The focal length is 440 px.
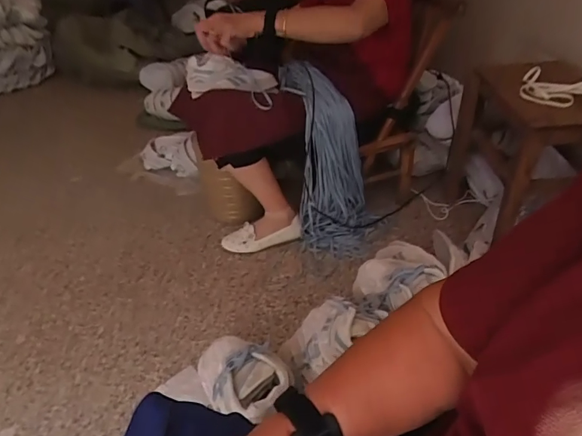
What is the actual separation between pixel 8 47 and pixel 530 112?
247.4 cm

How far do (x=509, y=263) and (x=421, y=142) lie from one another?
1088 mm

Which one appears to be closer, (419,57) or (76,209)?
(419,57)

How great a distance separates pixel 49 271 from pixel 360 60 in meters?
1.010

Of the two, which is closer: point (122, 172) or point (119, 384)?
point (119, 384)

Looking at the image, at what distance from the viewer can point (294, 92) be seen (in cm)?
109.7

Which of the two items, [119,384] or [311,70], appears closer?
[119,384]

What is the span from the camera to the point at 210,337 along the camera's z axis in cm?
103.5

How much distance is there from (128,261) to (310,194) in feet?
1.839

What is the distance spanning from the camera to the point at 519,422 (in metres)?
0.222

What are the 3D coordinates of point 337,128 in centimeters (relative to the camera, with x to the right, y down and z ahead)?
(11.7, -22.3, 108.1)

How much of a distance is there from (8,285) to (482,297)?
1301 millimetres

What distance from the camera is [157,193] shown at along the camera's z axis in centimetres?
149.6

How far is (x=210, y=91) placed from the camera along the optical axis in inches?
41.71

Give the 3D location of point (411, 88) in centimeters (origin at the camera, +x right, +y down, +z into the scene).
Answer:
(31.6, -34.0, 112.1)

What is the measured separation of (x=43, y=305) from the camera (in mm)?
1166

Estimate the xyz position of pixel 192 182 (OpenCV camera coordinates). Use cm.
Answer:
(-32.5, -11.8, 147.1)

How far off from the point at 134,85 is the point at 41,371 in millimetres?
1568

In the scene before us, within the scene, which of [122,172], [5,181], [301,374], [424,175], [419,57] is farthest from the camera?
[5,181]

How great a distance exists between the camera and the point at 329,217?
121.2 cm

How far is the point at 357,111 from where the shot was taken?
111.5 cm

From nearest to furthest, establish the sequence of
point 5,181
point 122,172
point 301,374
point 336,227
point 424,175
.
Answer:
point 301,374 < point 336,227 < point 424,175 < point 122,172 < point 5,181

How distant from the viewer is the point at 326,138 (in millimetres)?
1098
